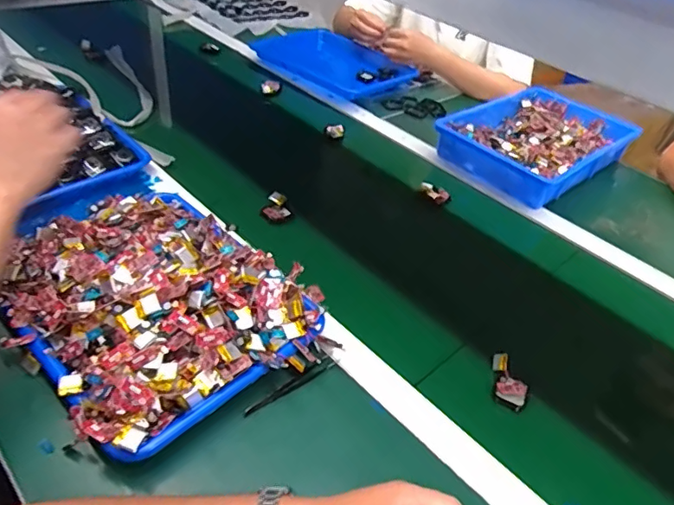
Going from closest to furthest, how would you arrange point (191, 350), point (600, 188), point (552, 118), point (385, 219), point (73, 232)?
point (191, 350)
point (73, 232)
point (600, 188)
point (552, 118)
point (385, 219)

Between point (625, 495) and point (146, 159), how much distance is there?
74.0 cm

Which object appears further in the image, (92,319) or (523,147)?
(523,147)

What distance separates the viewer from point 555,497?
1.748 ft

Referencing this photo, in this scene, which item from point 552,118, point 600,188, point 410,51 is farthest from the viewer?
point 410,51

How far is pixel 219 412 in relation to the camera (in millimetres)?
506

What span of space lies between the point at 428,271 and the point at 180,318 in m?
0.543

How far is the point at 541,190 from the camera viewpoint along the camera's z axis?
0.806 m

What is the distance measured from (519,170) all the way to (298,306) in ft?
1.505

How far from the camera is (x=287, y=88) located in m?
1.064

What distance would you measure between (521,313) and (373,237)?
3.519ft

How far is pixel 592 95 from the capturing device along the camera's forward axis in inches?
93.45

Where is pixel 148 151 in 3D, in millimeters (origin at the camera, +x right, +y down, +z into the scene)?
(-286, -153, 811)

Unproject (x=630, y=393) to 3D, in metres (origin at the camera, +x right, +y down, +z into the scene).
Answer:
(0.582, 0.281, 1.011)

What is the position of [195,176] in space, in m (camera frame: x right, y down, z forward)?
(-0.227, -0.122, 0.853)

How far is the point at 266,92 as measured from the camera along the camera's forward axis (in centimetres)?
105.3

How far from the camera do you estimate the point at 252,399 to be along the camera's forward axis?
0.523 metres

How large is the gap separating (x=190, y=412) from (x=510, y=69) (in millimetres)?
994

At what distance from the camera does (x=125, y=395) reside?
0.460 m

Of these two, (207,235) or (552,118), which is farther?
(552,118)

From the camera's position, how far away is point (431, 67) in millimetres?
1131

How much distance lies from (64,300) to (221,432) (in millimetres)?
201

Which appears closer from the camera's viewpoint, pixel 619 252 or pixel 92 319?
pixel 92 319
